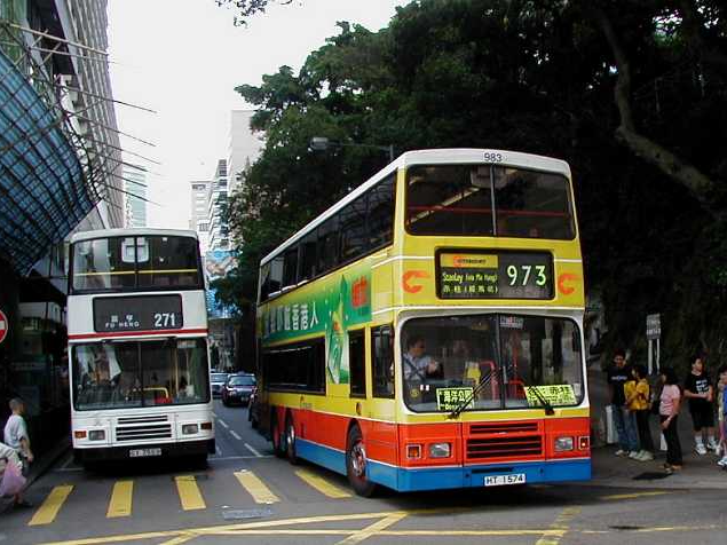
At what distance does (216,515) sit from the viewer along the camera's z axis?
11.4m

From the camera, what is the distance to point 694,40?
67.2 feet

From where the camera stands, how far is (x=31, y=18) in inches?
1257

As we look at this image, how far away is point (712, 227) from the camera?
70.8ft

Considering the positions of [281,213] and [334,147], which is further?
[281,213]

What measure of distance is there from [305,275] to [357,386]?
4164 mm

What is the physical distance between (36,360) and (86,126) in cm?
2721

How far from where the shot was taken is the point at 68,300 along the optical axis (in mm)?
16090

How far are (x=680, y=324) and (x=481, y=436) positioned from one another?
48.1 feet

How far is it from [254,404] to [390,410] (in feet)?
51.9

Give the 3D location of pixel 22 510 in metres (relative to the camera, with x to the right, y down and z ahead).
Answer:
(-4.96, 3.45, 12.89)

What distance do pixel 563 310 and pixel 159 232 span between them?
8572 mm

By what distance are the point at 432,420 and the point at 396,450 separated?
1.84 feet

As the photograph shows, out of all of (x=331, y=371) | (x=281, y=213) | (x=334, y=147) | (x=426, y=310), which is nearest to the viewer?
(x=426, y=310)

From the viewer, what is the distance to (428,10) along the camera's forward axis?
80.1 feet

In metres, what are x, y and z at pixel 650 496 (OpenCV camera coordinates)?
(3.78, 2.95, 11.67)

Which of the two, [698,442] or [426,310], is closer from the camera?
[426,310]

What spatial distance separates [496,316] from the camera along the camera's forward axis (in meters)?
11.0

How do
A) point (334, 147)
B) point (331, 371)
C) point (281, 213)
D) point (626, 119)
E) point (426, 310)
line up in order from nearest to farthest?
point (426, 310), point (331, 371), point (626, 119), point (334, 147), point (281, 213)

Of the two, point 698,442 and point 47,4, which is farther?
point 47,4

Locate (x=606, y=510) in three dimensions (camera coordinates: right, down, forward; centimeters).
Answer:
(291, 285, 1063)

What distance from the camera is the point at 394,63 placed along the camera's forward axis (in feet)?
90.8

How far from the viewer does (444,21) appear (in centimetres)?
2456
